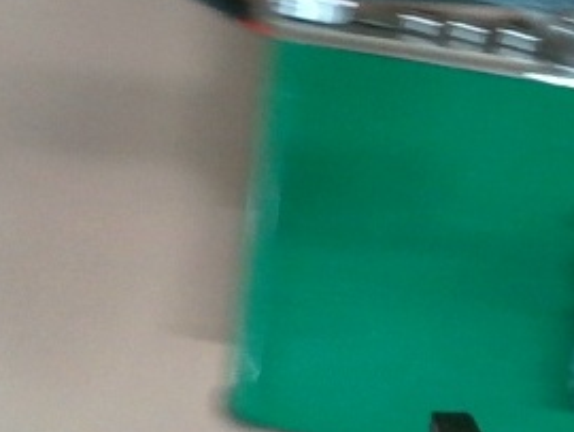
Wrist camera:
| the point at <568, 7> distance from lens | 0.25 m |
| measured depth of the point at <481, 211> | 0.26 m |
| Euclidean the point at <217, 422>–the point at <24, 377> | 0.10 m |
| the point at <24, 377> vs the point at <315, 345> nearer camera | the point at <315, 345> |
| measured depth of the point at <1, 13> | 0.31 m |
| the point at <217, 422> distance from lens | 0.41 m |
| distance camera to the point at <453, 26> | 0.24 m |
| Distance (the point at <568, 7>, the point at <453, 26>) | 0.04 m |
